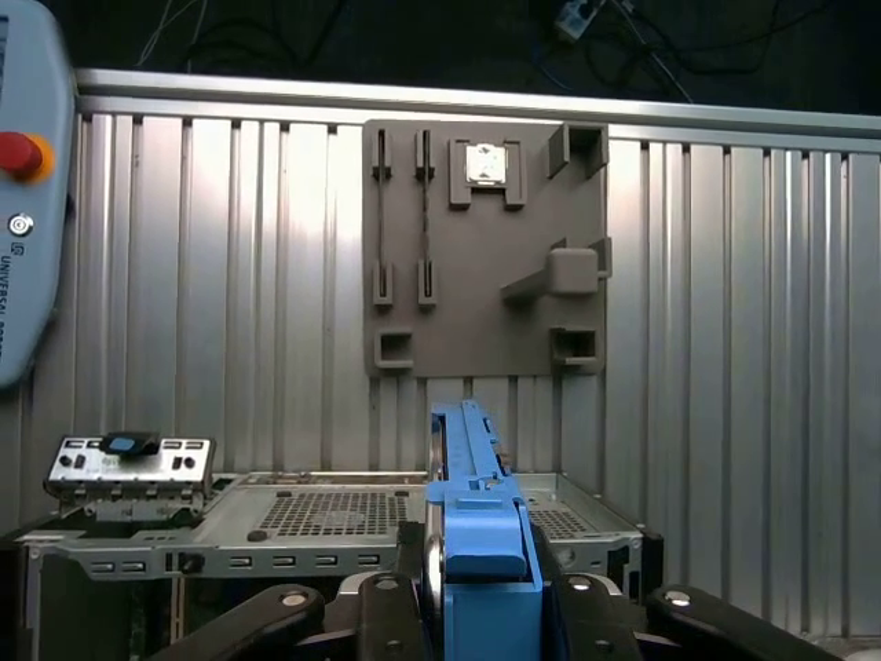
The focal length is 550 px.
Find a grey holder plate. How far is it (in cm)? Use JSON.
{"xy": [485, 282], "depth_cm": 46.7}
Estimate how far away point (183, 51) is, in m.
1.271
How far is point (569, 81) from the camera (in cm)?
134.6
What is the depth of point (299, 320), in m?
0.458
